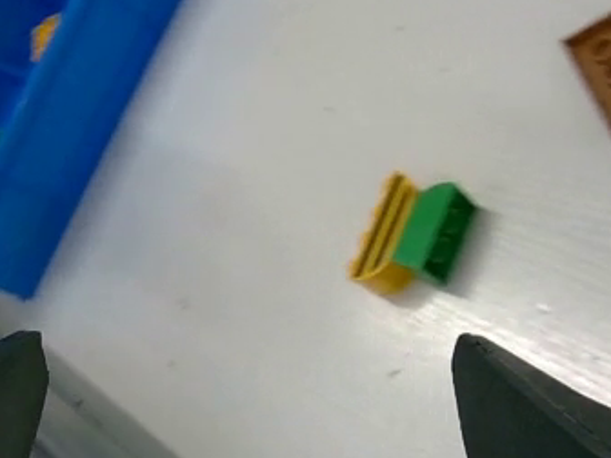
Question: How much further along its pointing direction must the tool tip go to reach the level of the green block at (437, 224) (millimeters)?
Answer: Approximately 160 millimeters.

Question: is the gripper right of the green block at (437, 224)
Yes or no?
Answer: No.

